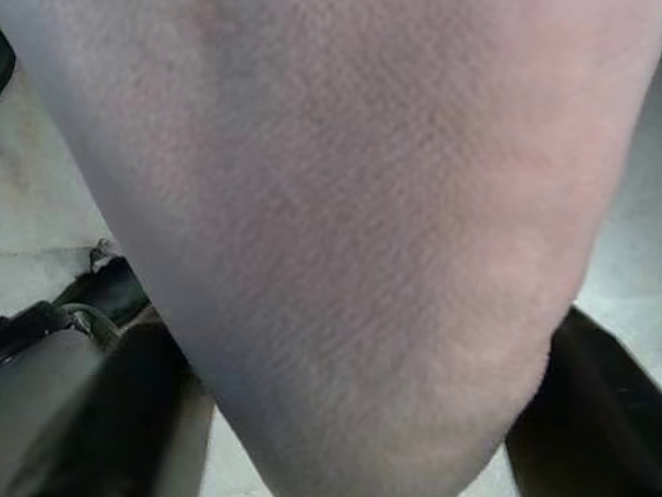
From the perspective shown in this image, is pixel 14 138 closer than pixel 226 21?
No

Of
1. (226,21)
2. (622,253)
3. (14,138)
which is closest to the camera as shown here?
(226,21)

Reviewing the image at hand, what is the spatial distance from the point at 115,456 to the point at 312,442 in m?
0.021

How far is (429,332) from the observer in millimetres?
57

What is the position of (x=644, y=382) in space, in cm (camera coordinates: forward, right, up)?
(6.6, 3.6, -1.5)

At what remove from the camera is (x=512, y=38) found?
53 millimetres

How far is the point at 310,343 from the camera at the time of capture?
0.189ft

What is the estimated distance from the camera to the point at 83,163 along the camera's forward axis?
0.061 metres

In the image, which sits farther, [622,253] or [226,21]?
[622,253]

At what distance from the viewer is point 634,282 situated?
76.3 cm

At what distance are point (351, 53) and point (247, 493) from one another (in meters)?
0.693

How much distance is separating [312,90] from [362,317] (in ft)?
0.074

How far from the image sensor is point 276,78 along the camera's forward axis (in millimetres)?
53

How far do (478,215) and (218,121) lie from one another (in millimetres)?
27

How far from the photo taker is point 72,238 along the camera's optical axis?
59.4cm

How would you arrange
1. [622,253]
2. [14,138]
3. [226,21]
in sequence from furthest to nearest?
[622,253] → [14,138] → [226,21]

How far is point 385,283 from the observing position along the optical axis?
0.055 metres

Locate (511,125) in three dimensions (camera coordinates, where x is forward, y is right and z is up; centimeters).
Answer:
(5.4, 1.7, 1.2)

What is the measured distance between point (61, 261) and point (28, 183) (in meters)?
0.089

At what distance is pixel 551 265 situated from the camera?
61 millimetres

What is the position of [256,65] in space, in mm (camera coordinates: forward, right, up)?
(53, -7, 17)

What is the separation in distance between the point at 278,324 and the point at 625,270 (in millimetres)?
803
